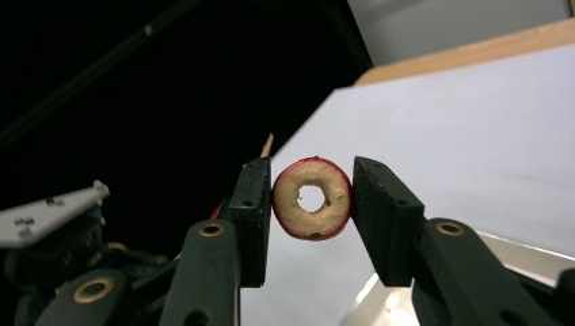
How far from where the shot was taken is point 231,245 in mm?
62

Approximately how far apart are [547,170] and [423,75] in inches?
10.08

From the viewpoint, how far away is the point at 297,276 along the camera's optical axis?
0.929ft

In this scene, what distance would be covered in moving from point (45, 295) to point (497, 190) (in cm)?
31.4

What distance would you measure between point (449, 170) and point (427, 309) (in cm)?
23.3

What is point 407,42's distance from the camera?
5.122 ft

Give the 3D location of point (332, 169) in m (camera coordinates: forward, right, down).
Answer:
(0.085, 0.013, 0.002)

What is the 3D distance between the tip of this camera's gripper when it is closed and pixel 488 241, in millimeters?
142

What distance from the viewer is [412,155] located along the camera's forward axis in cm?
31.1

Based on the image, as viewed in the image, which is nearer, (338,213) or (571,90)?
(338,213)

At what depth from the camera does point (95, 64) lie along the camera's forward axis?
106.7cm

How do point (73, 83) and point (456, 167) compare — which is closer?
point (456, 167)

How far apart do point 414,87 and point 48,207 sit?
42.9cm

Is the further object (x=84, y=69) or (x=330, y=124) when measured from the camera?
(x=84, y=69)

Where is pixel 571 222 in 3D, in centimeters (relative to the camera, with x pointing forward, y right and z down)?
(17.7, 17.2, 3.6)

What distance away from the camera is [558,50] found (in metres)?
0.292

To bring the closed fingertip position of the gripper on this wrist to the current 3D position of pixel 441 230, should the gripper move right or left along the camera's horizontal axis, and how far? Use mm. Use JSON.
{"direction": "right", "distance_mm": 26}

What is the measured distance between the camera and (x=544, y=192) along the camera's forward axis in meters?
0.199

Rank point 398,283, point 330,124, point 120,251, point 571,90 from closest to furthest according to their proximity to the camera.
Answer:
point 398,283
point 120,251
point 571,90
point 330,124

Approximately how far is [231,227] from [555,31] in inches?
17.77

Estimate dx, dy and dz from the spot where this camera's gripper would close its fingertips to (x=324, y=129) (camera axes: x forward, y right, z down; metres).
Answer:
(0.387, 0.055, -0.062)

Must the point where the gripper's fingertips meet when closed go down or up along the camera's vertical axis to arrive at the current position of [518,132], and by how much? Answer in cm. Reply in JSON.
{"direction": "up", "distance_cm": 3.2}

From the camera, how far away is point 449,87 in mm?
364

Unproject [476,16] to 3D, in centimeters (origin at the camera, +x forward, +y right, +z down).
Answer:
(128.5, 83.3, -63.9)

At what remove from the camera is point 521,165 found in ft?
0.735

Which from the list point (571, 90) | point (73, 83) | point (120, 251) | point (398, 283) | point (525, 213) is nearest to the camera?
point (398, 283)

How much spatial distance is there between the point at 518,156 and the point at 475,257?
229 millimetres
